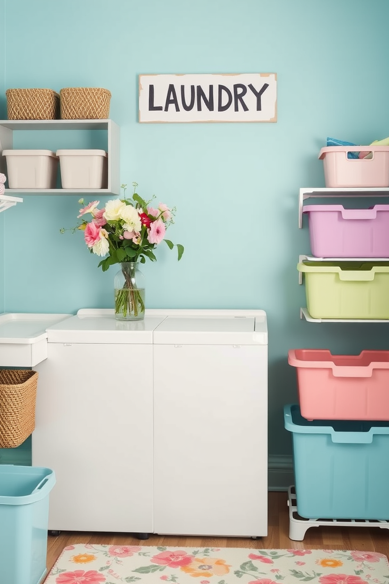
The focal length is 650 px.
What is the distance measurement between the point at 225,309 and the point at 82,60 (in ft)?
4.68

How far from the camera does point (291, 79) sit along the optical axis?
3129 millimetres

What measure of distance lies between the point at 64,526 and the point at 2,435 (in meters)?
0.55

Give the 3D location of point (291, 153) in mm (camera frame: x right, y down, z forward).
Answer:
(477, -679, 3156)

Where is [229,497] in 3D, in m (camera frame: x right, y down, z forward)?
(0.14, 0.85, 2.76)

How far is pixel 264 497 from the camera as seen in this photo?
9.01 ft

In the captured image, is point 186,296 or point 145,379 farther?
point 186,296

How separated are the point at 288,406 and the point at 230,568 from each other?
830 millimetres

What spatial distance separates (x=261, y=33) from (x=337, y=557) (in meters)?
2.37

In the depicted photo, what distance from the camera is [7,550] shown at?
2.29 meters

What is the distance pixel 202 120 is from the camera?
3.16 metres

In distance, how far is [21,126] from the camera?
315 cm

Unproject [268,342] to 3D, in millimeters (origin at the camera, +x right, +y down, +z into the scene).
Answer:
(365, 249, 3222)

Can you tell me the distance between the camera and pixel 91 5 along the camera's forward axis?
316 cm

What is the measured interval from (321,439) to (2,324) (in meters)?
1.56

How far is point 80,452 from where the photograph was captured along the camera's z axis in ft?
9.15

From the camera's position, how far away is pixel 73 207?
10.7 ft

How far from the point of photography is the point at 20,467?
8.49ft

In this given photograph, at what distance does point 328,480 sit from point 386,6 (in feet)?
7.25

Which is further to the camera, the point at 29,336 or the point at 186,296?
the point at 186,296
